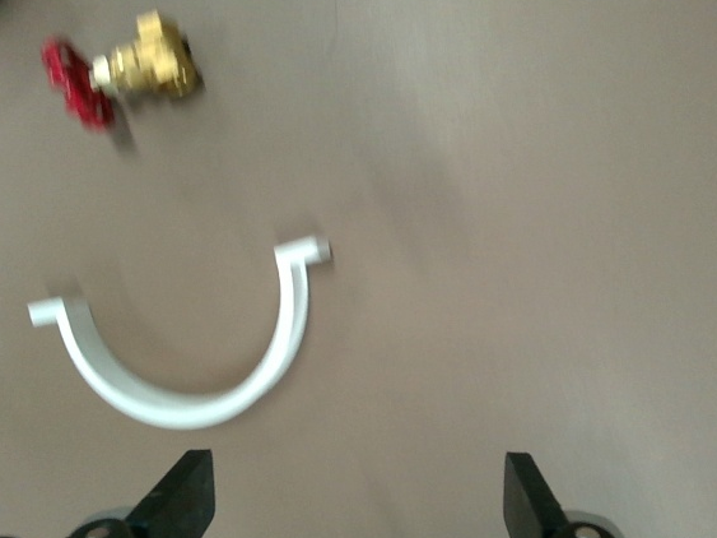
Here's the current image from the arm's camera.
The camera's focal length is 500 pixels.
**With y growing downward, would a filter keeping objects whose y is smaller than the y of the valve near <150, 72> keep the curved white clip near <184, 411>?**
no

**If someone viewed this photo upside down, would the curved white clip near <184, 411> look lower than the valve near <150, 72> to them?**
no

